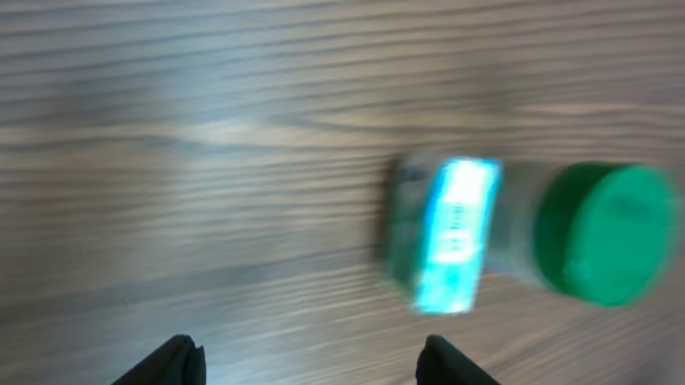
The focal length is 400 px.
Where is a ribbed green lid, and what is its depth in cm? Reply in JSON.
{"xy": [605, 223], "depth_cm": 16.8}
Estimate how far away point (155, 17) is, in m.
0.169
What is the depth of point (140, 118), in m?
0.174
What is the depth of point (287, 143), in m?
0.200
